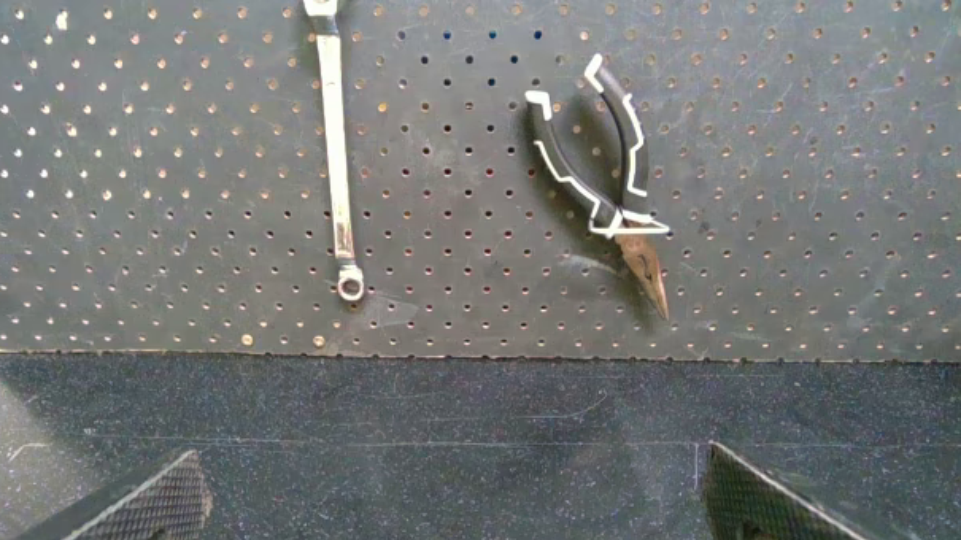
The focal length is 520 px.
[request] How far are the pincers' tips from the wrench? Answer in a sentence.
[reply] The wrench sits 25.6 centimetres from the gripper's fingertips.
[request] lateral delta fingertips to the pliers
Answer in a sentence.
[reply] In the left-right direction, the pliers are displaced from the claw by 9.0 centimetres right.
[request] how far are the fingertips from the pegboard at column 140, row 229? Answer in a sentence.
[reply] The distance separating the pegboard from the fingertips is 32.5 centimetres.
[request] How far must the end effector move forward until its tips are level with the pliers? Answer in a sentence.
[reply] For the fingertips to be even with the pliers, the arm must advance 22.4 centimetres.
